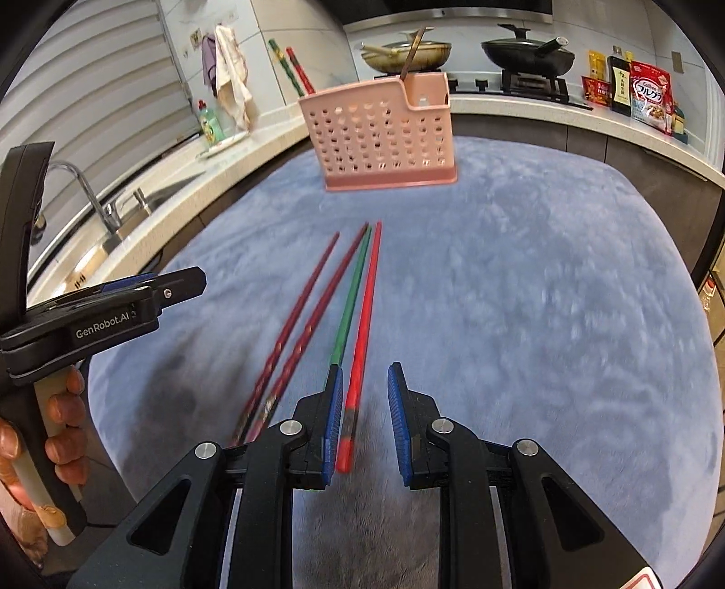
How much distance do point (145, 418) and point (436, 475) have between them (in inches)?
10.23

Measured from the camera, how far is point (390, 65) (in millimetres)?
664

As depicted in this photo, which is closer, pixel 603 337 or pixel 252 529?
pixel 252 529

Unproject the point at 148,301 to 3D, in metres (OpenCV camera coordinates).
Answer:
(-0.098, -0.001, 0.100)

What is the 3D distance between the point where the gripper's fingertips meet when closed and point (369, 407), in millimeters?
44

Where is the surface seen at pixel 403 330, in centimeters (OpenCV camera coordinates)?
(2.7, 1.8, 19.8)

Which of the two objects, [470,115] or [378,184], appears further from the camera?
[470,115]

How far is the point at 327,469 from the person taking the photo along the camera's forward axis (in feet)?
0.217

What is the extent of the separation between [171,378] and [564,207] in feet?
1.488

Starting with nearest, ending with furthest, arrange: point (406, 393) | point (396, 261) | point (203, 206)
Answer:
point (406, 393), point (396, 261), point (203, 206)

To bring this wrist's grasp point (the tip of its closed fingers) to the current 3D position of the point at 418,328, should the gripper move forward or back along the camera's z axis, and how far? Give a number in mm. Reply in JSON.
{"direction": "forward", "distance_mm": 66}

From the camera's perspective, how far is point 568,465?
10.7 centimetres

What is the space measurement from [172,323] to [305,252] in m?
0.173

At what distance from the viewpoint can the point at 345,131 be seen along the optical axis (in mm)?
302

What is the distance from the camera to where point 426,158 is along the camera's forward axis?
31.0 centimetres

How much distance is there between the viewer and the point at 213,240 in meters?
0.367

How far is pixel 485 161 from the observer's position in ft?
1.191

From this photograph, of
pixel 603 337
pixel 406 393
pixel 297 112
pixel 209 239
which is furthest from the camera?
pixel 297 112

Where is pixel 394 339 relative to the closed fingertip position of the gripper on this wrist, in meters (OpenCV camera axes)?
(0.020, -0.013, 0.065)

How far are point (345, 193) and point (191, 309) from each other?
24.7cm

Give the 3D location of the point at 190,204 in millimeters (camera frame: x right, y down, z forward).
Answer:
(-315, -181, 415)

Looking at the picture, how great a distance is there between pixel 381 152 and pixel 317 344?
249mm

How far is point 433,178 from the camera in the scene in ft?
1.074

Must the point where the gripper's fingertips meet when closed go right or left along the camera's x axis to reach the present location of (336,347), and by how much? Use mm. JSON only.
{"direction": "left", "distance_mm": 20}

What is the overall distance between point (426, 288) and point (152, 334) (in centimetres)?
30.2

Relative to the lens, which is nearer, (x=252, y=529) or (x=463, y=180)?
(x=252, y=529)

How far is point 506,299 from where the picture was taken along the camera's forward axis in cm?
19.4
